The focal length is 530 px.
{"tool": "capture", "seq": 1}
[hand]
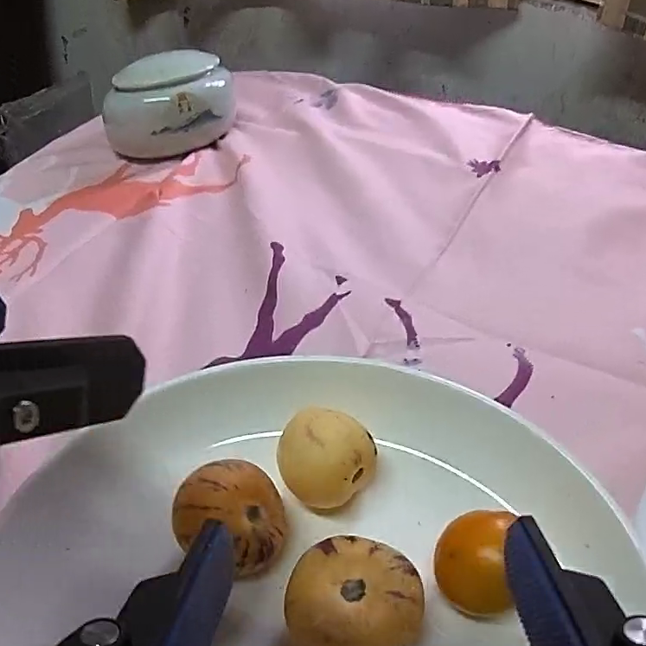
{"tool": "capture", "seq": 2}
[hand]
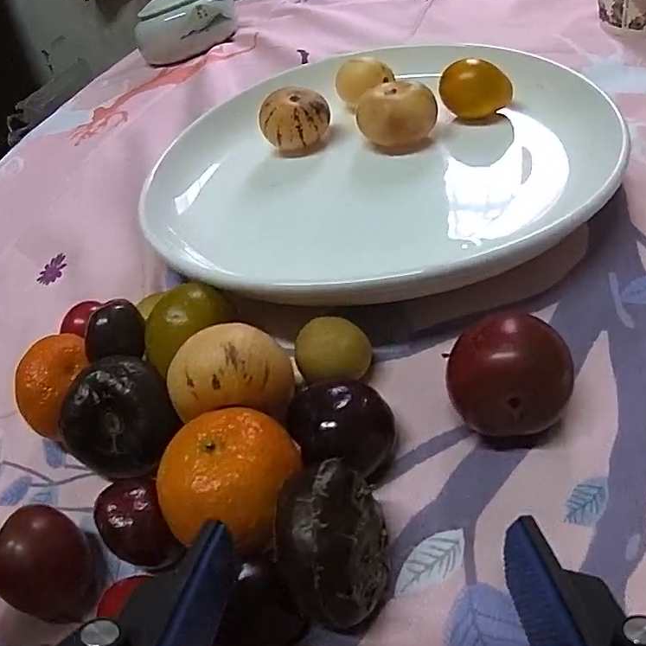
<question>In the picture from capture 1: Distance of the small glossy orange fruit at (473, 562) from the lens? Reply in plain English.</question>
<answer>16.8 centimeters from the camera.</answer>
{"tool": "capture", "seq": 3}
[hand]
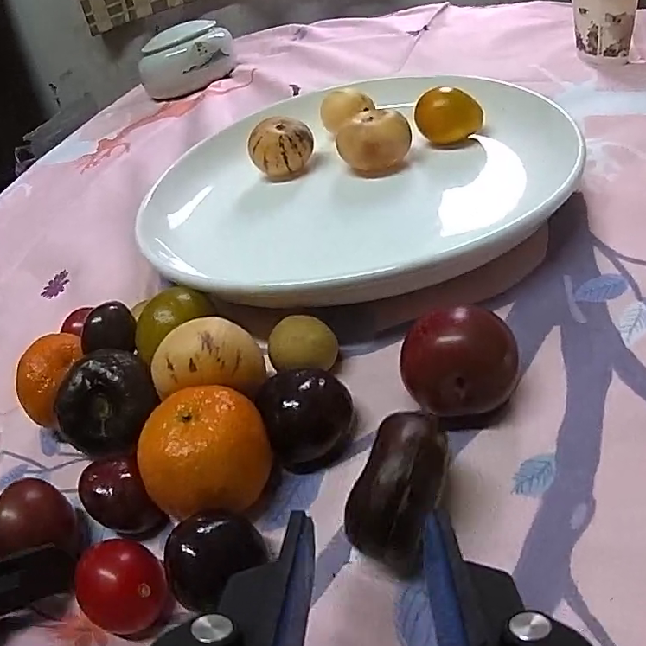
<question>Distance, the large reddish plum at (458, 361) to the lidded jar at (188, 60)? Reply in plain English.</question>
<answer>I'd say 62.2 centimeters.</answer>
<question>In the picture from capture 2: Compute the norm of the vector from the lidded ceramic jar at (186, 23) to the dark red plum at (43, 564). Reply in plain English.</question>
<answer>Looks like 62.6 centimeters.</answer>
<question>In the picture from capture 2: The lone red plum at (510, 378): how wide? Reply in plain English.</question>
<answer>Probably around 3.9 centimeters.</answer>
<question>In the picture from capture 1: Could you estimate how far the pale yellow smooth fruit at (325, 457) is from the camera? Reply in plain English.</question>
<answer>Around 19.2 centimeters.</answer>
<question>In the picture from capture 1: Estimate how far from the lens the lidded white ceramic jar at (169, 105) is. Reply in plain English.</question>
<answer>That's 40.1 centimeters.</answer>
